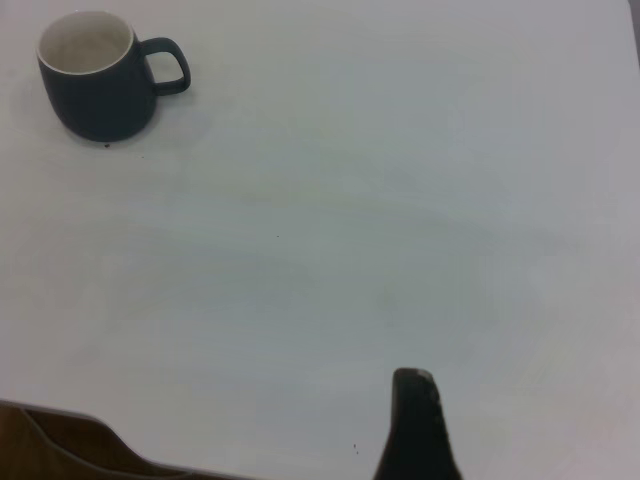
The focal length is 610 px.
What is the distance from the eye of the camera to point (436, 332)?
50.0 centimetres

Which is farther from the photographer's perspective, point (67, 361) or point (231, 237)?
point (231, 237)

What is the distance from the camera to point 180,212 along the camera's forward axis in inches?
21.54

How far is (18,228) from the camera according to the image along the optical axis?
1.757ft

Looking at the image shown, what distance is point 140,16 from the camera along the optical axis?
65.8 centimetres

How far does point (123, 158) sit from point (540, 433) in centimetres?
42.9

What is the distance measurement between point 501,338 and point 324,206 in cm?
19.0

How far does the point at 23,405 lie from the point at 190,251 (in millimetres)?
174

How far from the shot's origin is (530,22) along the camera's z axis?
0.669 m

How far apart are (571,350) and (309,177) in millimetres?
269

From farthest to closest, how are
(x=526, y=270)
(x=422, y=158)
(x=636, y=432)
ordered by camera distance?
(x=422, y=158)
(x=526, y=270)
(x=636, y=432)

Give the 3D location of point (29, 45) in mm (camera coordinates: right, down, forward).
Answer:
(-295, -207, 635)

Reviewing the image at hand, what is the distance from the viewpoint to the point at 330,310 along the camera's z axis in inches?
19.94

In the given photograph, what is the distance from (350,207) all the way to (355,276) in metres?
0.069

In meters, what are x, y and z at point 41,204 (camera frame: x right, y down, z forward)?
(-0.244, -0.036, 0.547)

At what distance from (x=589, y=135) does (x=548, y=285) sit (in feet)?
0.572

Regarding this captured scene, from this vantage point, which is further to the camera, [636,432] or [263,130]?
[263,130]

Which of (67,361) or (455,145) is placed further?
(455,145)

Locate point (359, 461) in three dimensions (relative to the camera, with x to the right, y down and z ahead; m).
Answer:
(0.033, 0.160, 0.452)

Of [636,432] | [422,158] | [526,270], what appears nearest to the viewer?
[636,432]

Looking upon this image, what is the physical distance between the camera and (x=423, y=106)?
2.004 ft

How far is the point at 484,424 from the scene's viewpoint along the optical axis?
466 millimetres

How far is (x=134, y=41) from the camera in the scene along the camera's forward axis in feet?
1.700
